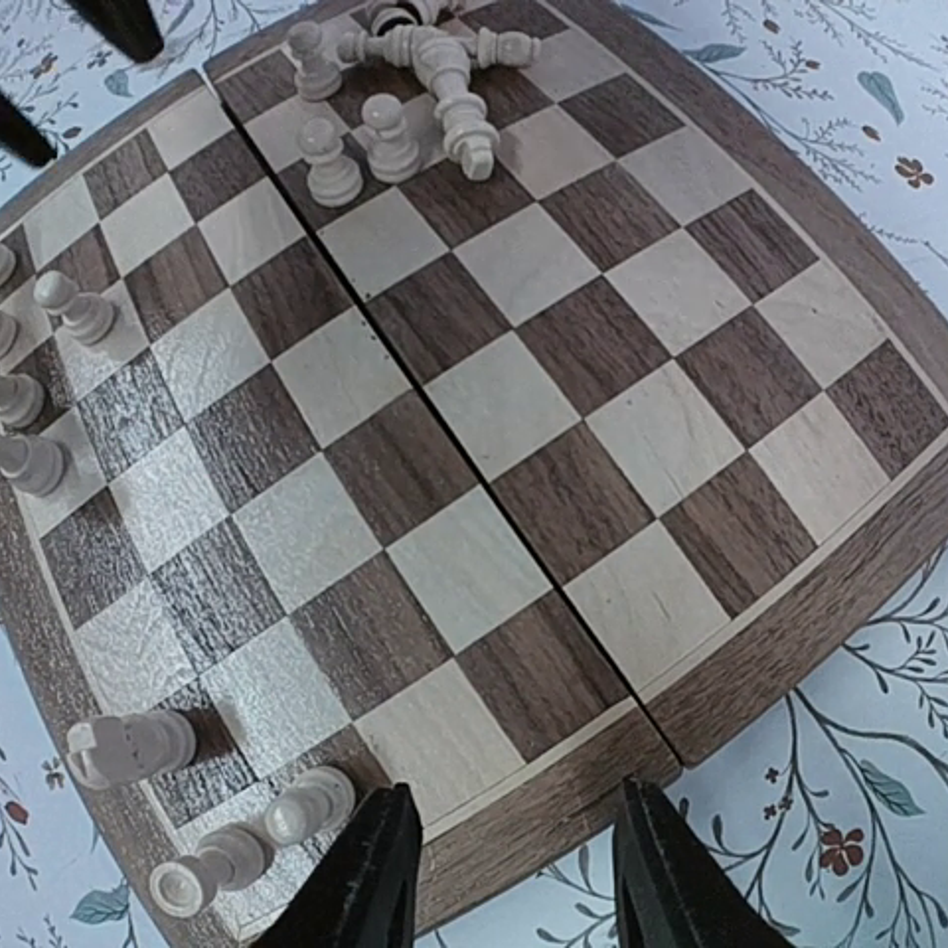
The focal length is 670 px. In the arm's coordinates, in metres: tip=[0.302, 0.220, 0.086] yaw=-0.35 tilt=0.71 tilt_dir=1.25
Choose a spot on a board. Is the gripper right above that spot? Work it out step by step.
Board: at (269, 548)
Going straight down, the gripper lands at: (518, 759)
Error right in the image ≈ -0.060 m
Error up in the image ≈ 0.051 m
Image right, in the arm's axes = (cos(yaw), sin(yaw)) = (cos(-0.35), sin(-0.35)) = (0.939, -0.343)
Image up, in the arm's axes = (-sin(yaw), cos(yaw)) = (0.343, 0.939)
Move = error right · image right + error up · image up = -0.060 · (0.939, -0.343) + 0.051 · (0.343, 0.939) = (-0.039, 0.068) m
Goal = tip + move = (0.302, 0.220) + (-0.039, 0.068) = (0.263, 0.288) m
Length of the move = √((-0.039)² + 0.068²) = 0.078 m
Lined up (within 0.02 m)? 0.078 ≥ 0.02, so no
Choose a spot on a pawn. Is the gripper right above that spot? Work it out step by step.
Pawn: at (334, 182)
Going straight down, the gripper lands at: (518, 759)
Error right in the image ≈ -0.048 m
Error up in the image ≈ 0.155 m
Image right, in the arm's axes = (cos(yaw), sin(yaw)) = (cos(-0.35), sin(-0.35)) = (0.939, -0.343)
Image up, in the arm's axes = (-sin(yaw), cos(yaw)) = (0.343, 0.939)
Move = error right · image right + error up · image up = -0.048 · (0.939, -0.343) + 0.155 · (0.343, 0.939) = (0.008, 0.162) m
Goal = tip + move = (0.302, 0.220) + (0.008, 0.162) = (0.310, 0.382) m
Length of the move = √(0.008² + 0.162²) = 0.162 m
Lined up (within 0.02 m)? 0.162 ≥ 0.02, so no
